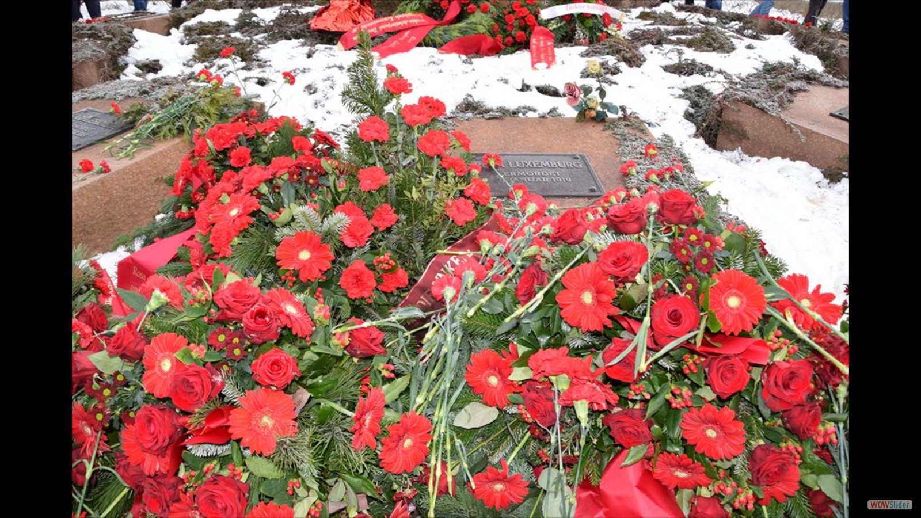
Does the gap between the lens and the flower stem seen at (808, 340) exceed 0.6 metres?
(A) Yes
(B) No
A
From where this photo was taken, how far away is the stone grave marker seen at (544, 174)?
(A) 2.50 metres
(B) 4.06 metres
A
For my depth test, please say which of the red rose seen at (773, 473) and the surface at (818, 136) is the farther object.
(A) the surface at (818, 136)
(B) the red rose seen at (773, 473)
A
